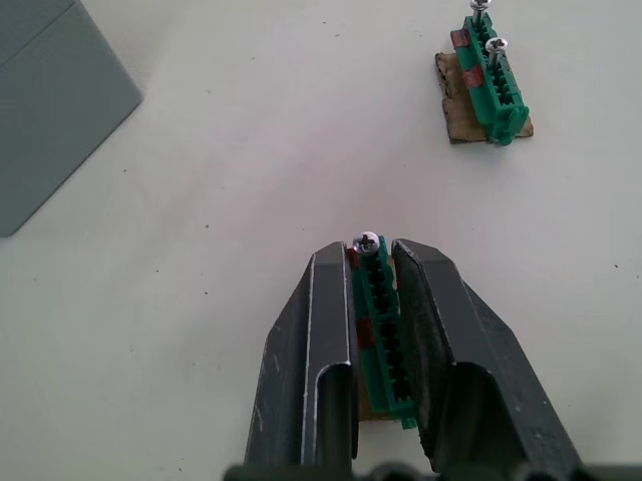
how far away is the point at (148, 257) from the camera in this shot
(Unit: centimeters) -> The depth is 12.4 cm.
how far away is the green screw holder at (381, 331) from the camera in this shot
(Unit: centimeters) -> The depth is 9.5 cm.
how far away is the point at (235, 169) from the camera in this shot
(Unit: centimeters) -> The depth is 13.5 cm.
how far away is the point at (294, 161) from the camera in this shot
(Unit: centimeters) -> The depth is 13.4 cm.
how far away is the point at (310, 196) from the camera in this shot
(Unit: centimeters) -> The depth is 12.8 cm.
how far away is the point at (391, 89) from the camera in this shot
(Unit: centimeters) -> The depth is 14.4 cm.
